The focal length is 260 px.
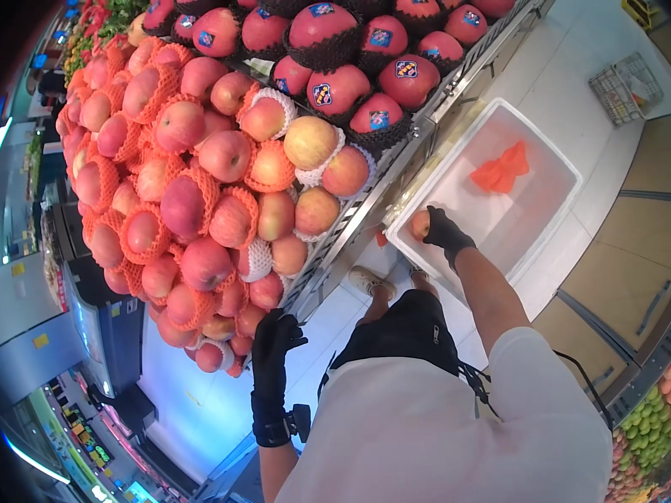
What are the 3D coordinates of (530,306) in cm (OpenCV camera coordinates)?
(113.9, 31.7, 118.4)

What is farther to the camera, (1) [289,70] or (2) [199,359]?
(2) [199,359]

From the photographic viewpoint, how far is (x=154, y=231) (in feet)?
1.15

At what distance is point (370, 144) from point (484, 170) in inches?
16.83

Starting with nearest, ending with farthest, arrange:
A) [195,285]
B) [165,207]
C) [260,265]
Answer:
[165,207], [195,285], [260,265]

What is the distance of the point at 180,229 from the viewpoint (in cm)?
32.1

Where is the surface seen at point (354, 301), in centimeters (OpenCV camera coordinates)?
(10.7, 28.9, 148.1)

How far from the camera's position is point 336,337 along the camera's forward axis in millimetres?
1509

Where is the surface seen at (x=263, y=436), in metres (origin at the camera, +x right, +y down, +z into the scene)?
(-0.125, 0.295, 0.330)

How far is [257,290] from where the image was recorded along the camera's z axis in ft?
1.65

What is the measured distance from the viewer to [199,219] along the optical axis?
34.1cm

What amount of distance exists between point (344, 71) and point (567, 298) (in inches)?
55.29

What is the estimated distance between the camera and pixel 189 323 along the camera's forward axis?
40.6 cm

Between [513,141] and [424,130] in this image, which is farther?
[513,141]

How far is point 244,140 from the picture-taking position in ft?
1.14

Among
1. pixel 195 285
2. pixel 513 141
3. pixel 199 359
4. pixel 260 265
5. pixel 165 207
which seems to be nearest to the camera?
pixel 165 207

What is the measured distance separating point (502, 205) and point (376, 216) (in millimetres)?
390

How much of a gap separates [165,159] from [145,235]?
0.410 ft

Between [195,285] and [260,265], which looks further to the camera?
[260,265]

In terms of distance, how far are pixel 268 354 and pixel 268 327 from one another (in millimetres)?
53

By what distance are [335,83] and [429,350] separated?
1.462 feet

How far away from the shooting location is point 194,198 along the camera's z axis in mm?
315

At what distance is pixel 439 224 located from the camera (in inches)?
24.06
